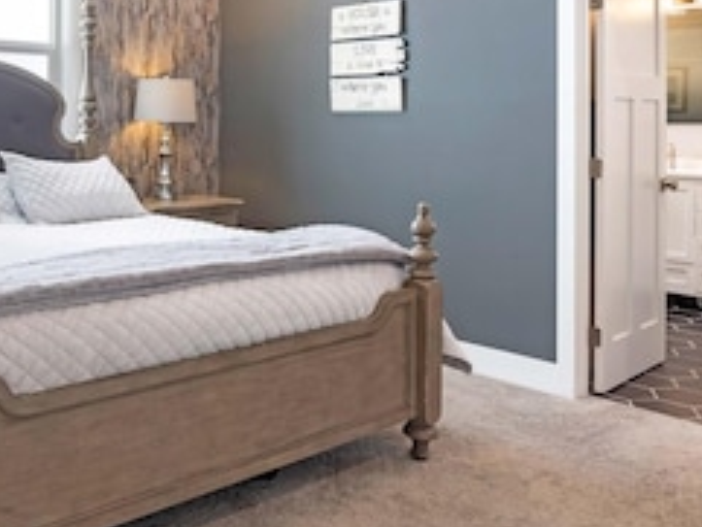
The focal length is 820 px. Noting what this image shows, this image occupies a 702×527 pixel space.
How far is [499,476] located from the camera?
3.14m

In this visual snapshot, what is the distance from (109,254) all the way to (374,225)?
7.84 ft

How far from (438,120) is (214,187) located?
5.53 ft

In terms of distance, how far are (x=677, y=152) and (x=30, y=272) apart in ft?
18.6

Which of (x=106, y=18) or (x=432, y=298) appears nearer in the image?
(x=432, y=298)

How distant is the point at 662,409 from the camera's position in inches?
163

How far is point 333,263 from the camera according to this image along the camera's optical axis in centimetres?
287

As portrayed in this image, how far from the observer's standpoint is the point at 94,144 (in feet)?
14.7

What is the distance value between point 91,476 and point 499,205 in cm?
265

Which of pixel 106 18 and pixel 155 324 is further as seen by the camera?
pixel 106 18

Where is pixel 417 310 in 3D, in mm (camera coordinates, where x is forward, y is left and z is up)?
(3154, -201, -147)

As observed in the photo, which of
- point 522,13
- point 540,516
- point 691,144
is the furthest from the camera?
point 691,144

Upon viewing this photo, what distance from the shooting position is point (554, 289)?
4.13 meters

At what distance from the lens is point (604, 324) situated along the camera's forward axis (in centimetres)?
425

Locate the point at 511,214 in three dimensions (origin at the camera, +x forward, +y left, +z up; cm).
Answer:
(422, -70, 26)

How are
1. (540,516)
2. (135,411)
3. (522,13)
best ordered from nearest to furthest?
(135,411), (540,516), (522,13)

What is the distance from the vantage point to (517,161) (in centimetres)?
417

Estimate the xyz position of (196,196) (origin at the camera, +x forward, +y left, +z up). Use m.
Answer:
(5.15, 0.98, 0.42)

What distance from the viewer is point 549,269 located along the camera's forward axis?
4.14 m

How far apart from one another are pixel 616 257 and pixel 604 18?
110 centimetres

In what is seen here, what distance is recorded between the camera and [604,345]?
167 inches

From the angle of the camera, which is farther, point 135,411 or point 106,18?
point 106,18

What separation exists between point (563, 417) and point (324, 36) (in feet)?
7.57
